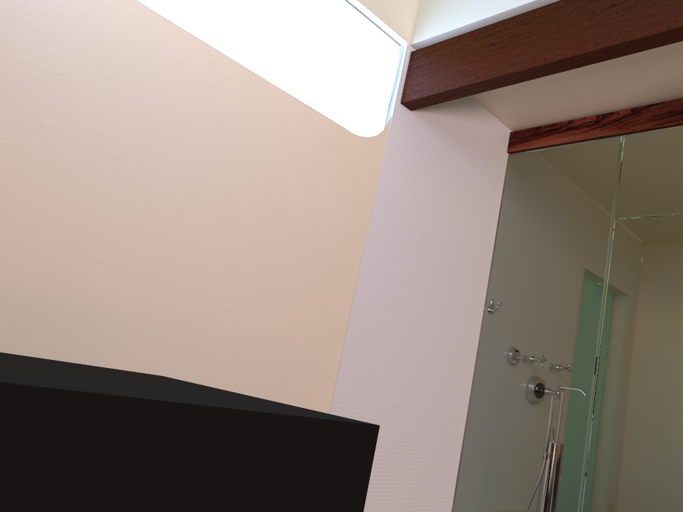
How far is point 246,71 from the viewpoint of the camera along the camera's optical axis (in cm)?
226

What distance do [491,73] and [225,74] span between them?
45.3 inches

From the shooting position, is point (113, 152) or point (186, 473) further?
point (113, 152)

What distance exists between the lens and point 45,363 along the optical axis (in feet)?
4.02

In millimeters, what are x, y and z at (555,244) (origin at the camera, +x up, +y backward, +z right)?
(192, -3216, 1167)

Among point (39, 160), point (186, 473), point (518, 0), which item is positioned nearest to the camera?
point (186, 473)

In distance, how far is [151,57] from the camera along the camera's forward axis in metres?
1.98

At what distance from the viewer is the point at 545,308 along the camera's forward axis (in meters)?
3.15

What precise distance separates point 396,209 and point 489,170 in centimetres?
92

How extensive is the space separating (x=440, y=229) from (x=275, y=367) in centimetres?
126

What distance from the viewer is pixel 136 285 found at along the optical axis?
192 cm

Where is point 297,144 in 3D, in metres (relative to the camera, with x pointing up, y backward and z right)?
(0.55, -2.42, -0.18)

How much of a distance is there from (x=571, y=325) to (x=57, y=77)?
8.29ft

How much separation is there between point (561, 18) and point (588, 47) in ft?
0.75

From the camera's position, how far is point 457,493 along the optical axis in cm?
322

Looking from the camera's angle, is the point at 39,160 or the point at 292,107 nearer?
the point at 39,160

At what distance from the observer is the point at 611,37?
221 centimetres

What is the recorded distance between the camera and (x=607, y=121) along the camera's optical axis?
3218mm

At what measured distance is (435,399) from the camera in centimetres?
308

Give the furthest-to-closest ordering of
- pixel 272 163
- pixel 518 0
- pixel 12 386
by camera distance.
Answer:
pixel 518 0 → pixel 272 163 → pixel 12 386

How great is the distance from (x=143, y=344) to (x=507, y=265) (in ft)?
7.13

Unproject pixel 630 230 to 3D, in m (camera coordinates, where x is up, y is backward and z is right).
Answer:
(0.25, -2.96, 1.45)

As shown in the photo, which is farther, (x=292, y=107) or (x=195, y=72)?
(x=292, y=107)
